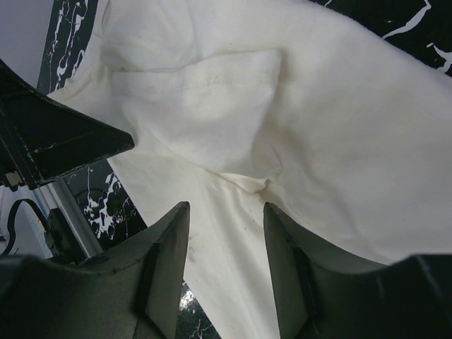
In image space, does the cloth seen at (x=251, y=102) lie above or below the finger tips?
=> above
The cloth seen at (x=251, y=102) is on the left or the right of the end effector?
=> right
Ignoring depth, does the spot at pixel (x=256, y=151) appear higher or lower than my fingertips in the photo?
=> higher
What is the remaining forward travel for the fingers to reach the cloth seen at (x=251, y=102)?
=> roughly 6.1 cm
